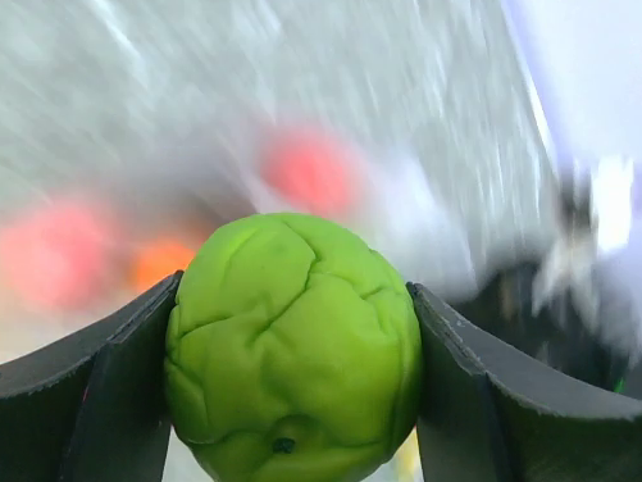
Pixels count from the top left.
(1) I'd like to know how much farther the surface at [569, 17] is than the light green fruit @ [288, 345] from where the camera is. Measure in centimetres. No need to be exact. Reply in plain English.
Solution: The depth gap between the light green fruit @ [288, 345] and the farther surface at [569, 17] is 56 centimetres.
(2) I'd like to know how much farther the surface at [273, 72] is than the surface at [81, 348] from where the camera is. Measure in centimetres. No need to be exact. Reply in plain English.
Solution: The depth gap between the surface at [81, 348] and the farther surface at [273, 72] is 37 centimetres.
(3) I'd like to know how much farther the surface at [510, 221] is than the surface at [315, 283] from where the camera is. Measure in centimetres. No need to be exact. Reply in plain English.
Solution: The depth gap between the surface at [315, 283] and the farther surface at [510, 221] is 49 centimetres.
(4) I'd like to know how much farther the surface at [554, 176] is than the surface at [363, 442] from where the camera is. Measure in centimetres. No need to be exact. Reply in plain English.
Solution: The depth gap between the surface at [363, 442] and the farther surface at [554, 176] is 57 centimetres.
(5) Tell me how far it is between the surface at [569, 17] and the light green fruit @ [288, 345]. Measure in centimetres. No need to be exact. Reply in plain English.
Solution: distance from the surface at [569, 17] to the light green fruit @ [288, 345] is roughly 73 centimetres
